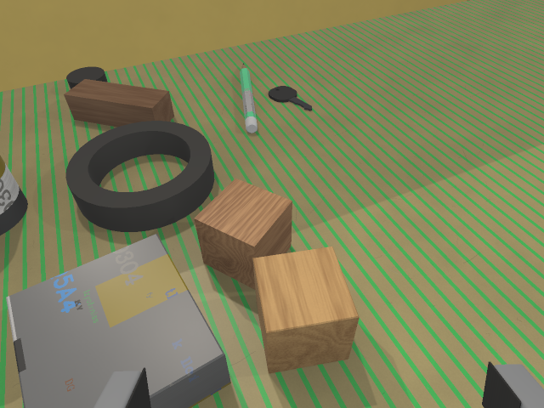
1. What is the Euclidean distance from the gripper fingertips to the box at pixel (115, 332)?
0.114 m
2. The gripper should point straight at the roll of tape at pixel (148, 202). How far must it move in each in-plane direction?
Left 0.097 m / up 0.008 m
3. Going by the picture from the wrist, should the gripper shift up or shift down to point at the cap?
Up
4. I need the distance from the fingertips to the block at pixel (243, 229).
0.117 m
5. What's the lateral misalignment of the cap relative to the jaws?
Left 0.213 m
